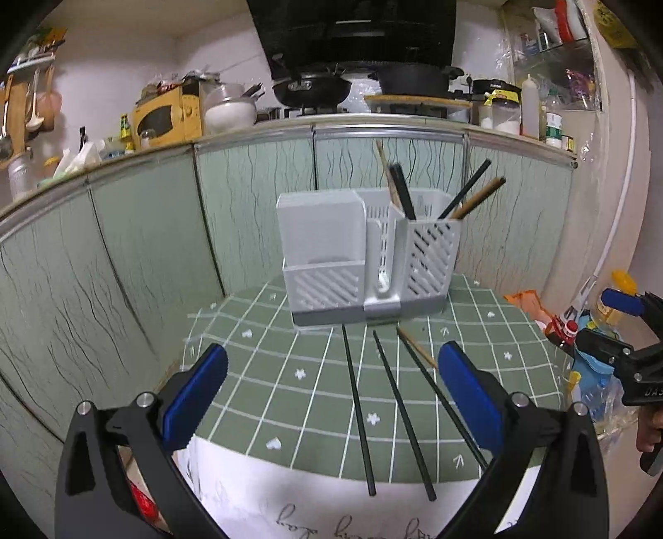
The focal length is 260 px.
Question: How far is the white slotted utensil holder at column 369, row 258 from where the picture was taken? Measure in centimeters. Leave out the unit.
Answer: 32.1

Question: how far is the green checked tablecloth at column 290, row 373 from the white slotted utensil holder at column 369, row 258 in real life
Measure in centimeters. Leave out the unit.
Answer: 17.6

Question: What's the depth of the green checked tablecloth at column 290, row 373 in this frame? Measure in centimeters. Leave out the unit.
Answer: 30.0

Question: dist the spot at pixel column 255, row 234 to the spot at pixel column 196, row 421? Measure in centimeters. Leave out the unit.
Answer: 85.1

